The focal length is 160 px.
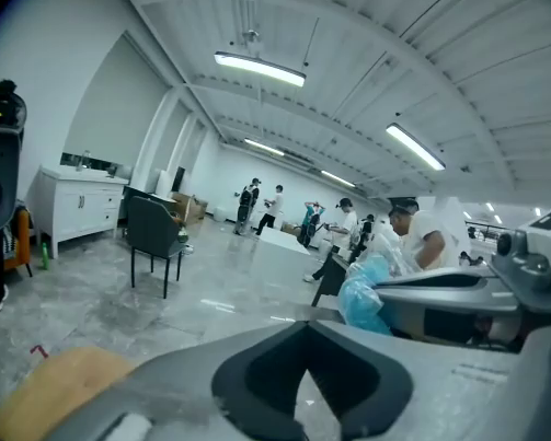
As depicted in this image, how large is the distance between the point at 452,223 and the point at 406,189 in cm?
161.9

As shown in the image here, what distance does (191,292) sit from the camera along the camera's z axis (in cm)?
147.2

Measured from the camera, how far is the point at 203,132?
436.8 centimetres

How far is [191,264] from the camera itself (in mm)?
2043

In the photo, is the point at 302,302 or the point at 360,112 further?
the point at 360,112

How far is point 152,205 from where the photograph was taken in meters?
1.035

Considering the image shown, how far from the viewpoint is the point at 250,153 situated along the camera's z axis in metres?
5.201

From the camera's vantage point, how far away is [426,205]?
3.017m

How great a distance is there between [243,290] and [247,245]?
6.390 feet

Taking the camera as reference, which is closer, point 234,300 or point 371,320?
point 371,320

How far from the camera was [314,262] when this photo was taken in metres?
4.136

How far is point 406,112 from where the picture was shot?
1.639m

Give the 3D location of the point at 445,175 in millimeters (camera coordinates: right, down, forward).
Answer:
(3349, -1040, 2287)

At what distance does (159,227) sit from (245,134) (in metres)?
4.422

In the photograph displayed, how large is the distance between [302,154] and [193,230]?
3.354m

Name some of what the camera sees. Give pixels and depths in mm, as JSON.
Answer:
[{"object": "blue bag", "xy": [367, 296], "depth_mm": 107}, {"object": "dark chair", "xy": [155, 242], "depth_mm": 1127}]

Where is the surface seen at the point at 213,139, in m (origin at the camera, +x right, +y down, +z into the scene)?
(-1.955, -2.496, 4.896)

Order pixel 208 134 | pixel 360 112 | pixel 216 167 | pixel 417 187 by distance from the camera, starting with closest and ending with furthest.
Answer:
1. pixel 360 112
2. pixel 417 187
3. pixel 208 134
4. pixel 216 167
